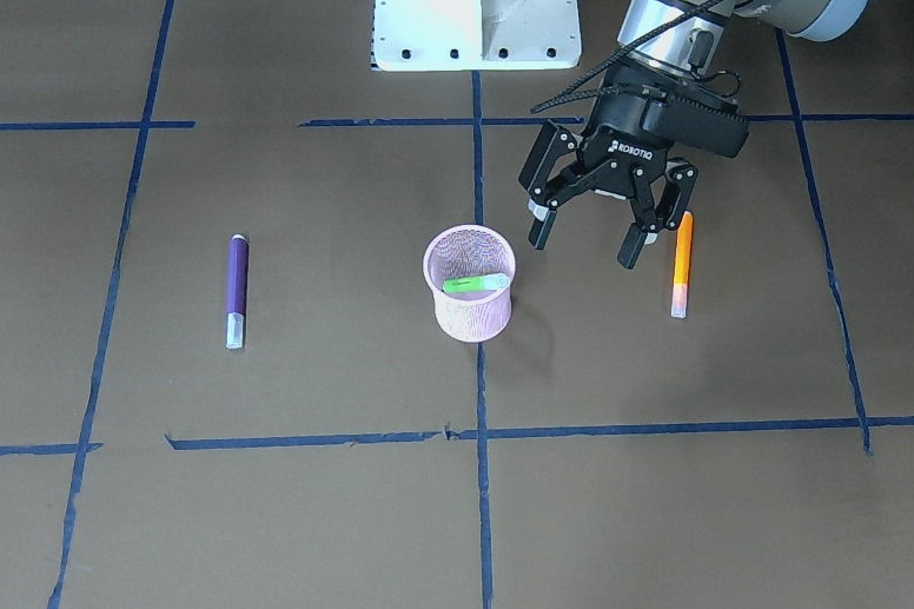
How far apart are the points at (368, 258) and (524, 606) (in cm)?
41.3
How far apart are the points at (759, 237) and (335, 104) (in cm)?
53.8
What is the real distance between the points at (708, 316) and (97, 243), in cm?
68.7
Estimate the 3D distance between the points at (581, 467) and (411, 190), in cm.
38.0
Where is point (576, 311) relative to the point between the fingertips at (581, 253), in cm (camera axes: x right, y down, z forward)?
0.4, 4.5, 17.7
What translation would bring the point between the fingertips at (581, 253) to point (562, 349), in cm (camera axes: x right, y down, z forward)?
-1.2, 8.6, 16.4
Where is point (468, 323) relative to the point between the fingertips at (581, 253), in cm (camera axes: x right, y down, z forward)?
-11.1, 5.9, 13.7
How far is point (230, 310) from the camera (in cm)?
87.3
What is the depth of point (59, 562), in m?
0.763
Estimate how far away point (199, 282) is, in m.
0.887
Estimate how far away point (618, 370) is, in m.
0.869
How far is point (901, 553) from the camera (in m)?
0.805
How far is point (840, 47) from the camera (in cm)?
106.8
